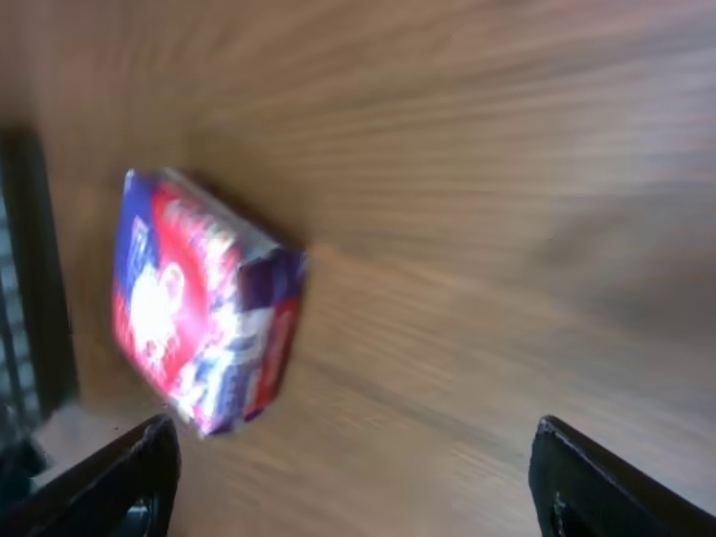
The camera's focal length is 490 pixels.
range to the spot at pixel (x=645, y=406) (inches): 7.2
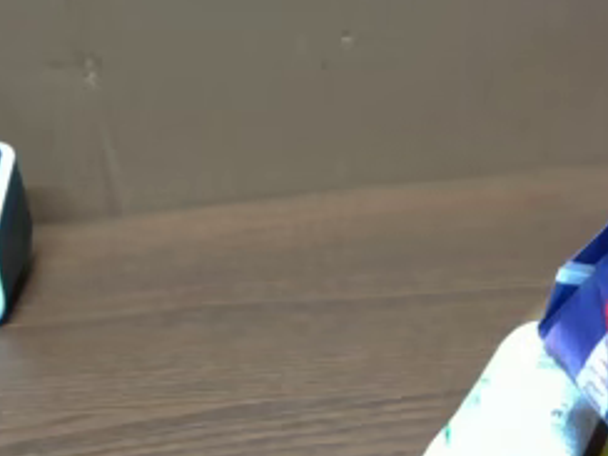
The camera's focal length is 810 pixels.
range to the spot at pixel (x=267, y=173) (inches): 24.7
